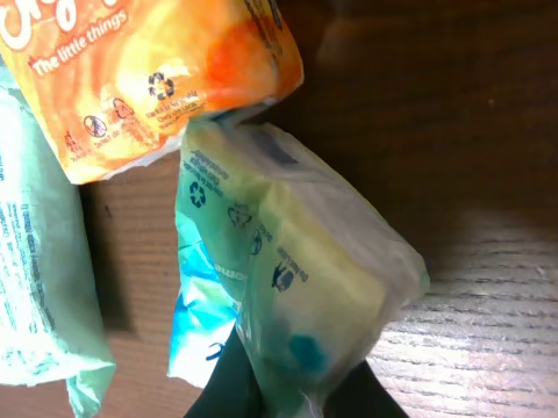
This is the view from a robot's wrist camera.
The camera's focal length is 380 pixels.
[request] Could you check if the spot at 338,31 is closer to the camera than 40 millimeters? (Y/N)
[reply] N.
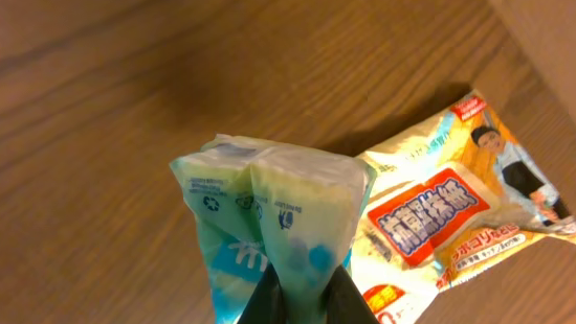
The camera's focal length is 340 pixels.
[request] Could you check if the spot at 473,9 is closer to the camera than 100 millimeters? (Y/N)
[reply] N.
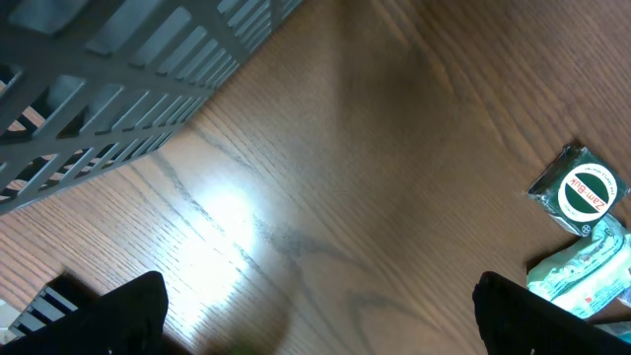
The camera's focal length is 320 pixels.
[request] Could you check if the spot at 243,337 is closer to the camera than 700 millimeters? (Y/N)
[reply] Y.
